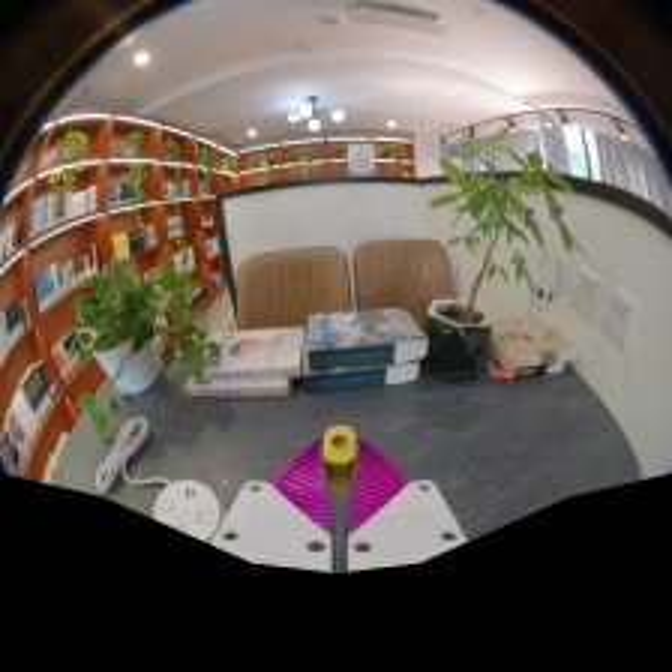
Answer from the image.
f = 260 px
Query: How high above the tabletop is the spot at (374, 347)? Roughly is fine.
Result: Relative to the tabletop, the height of the spot at (374, 347) is 80 millimeters.
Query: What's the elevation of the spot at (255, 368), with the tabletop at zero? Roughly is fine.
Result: Relative to the tabletop, the height of the spot at (255, 368) is 52 millimeters.
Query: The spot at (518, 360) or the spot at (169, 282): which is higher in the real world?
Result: The one that's higher is the spot at (169, 282).
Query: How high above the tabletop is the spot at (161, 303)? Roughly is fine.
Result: The spot at (161, 303) is 192 millimeters above the tabletop.
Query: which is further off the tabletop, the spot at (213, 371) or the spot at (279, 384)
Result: Of the spot at (213, 371) and the spot at (279, 384), the spot at (213, 371) is higher.
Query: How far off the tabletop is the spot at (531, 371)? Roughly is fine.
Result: The spot at (531, 371) is 17 millimeters above the tabletop.
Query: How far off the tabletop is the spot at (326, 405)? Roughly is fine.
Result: Measured up from the tabletop, the spot at (326, 405) is at 0 millimeters.
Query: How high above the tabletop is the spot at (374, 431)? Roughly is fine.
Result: The spot at (374, 431) is 0 millimeters above the tabletop.
